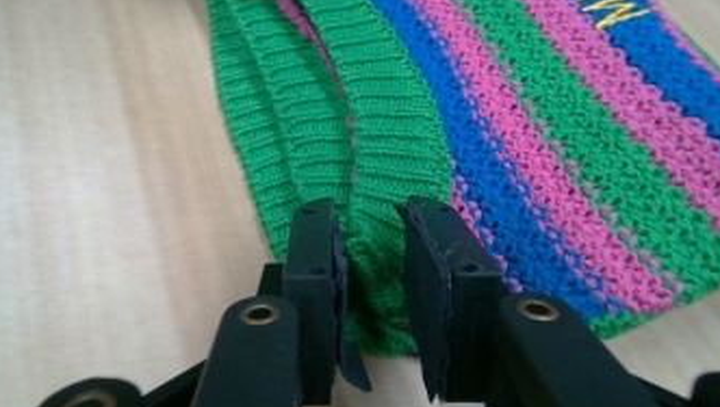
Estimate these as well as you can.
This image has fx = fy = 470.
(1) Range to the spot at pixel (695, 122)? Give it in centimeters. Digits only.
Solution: 13.1
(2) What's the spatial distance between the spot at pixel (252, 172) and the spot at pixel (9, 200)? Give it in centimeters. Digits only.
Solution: 6.4
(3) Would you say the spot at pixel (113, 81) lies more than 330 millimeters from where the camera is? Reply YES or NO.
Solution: NO
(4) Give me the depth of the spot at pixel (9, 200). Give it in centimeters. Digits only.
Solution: 11.4
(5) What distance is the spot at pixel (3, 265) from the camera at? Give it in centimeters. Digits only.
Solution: 10.7
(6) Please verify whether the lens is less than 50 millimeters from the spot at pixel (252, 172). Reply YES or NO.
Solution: NO
